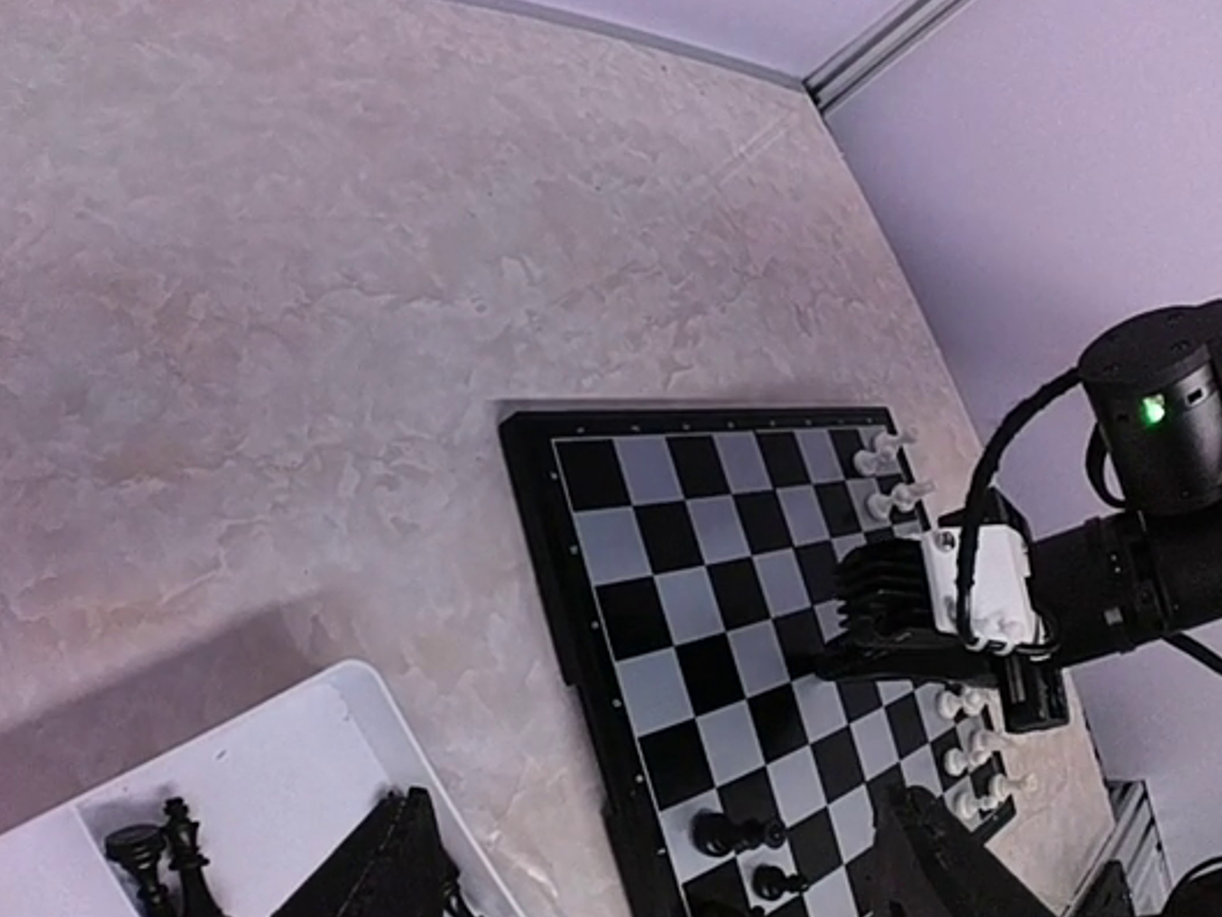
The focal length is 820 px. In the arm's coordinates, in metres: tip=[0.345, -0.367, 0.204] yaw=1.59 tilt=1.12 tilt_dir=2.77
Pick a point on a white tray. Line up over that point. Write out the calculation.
White tray: pixel (280, 781)
Spot straight below the gripper: (293, 834)
Gap right in the image ≈ -0.006 m
Gap up in the image ≈ 0.017 m
Image right, in the arm's axes = (cos(yaw), sin(yaw)) = (cos(1.59), sin(1.59)) = (-0.019, 1.000)
Image up, in the arm's axes = (-sin(yaw), cos(yaw)) = (-1.000, -0.019)
Move = gap right × image right + gap up × image up = -0.006 × (-0.019, 1.000) + 0.017 × (-1.000, -0.019) = (-0.017, -0.006) m
Goal = tip + move = (0.345, -0.367) + (-0.017, -0.006) = (0.328, -0.373) m
Length of the move = √((-0.017)² + (-0.006)²) = 0.018 m
Lined up already (within 0.02 m)? 0.018 < 0.02, so yes
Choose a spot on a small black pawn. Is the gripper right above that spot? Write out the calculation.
Small black pawn: pixel (137, 846)
Spot straight below the gripper: (293, 834)
Gap right in the image ≈ -0.052 m
Gap up in the image ≈ -0.012 m
Image right, in the arm's axes = (cos(yaw), sin(yaw)) = (cos(1.59), sin(1.59)) = (-0.019, 1.000)
Image up, in the arm's axes = (-sin(yaw), cos(yaw)) = (-1.000, -0.019)
Move = gap right × image right + gap up × image up = -0.052 × (-0.019, 1.000) + (-0.012) × (-1.000, -0.019) = (0.013, -0.052) m
Goal = tip + move = (0.345, -0.367) + (0.013, -0.052) = (0.358, -0.419) m
Length of the move = √(0.013² + (-0.052)²) = 0.054 m
Lined up (within 0.02 m)? 0.054 ≥ 0.02, so no
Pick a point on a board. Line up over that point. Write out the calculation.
Board: pixel (691, 532)
Spot straight below the gripper: (293, 834)
Gap right in the image ≈ 0.158 m
Gap up in the image ≈ 0.142 m
Image right, in the arm's axes = (cos(yaw), sin(yaw)) = (cos(1.59), sin(1.59)) = (-0.019, 1.000)
Image up, in the arm's axes = (-sin(yaw), cos(yaw)) = (-1.000, -0.019)
Move = gap right × image right + gap up × image up = 0.158 × (-0.019, 1.000) + 0.142 × (-1.000, -0.019) = (-0.145, 0.155) m
Goal = tip + move = (0.345, -0.367) + (-0.145, 0.155) = (0.200, -0.212) m
Length of the move = √((-0.145)² + 0.155²) = 0.212 m
Lined up already (within 0.02 m)? 0.212 ≥ 0.02, so no
